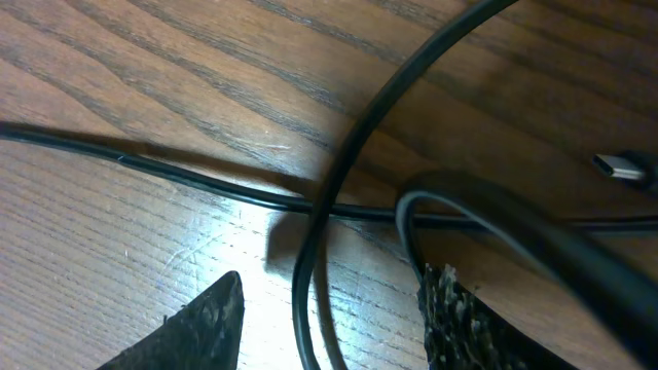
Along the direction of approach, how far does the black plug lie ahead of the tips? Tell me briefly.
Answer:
Looks like 0.7 cm.
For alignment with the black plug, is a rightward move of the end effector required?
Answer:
Yes.
